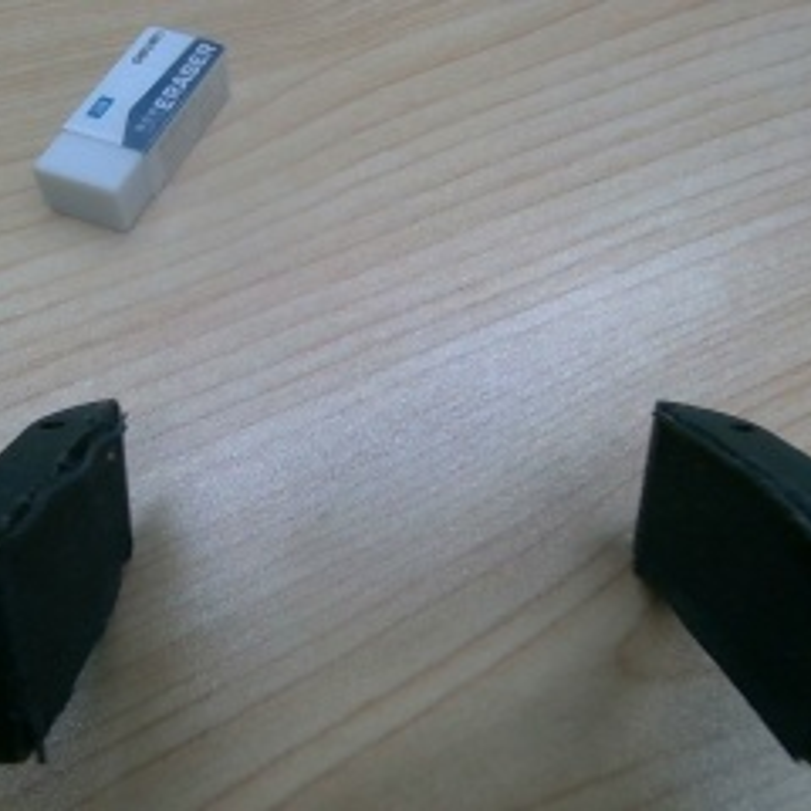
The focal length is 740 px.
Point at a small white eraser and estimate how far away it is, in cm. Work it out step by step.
Pixel: (123, 143)
Edge pixels: (93, 93), (181, 161)
Apparent size = √((181 − 93)² + (161 − 93)²) = 111 px
True size ≈ 2.0 cm
Distance = focal length × true size ÷ apparent size = 740 × 2.0 ÷ 111 = 13.3 cm
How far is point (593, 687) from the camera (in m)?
0.095
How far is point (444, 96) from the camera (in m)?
0.150
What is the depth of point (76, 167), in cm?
12.5
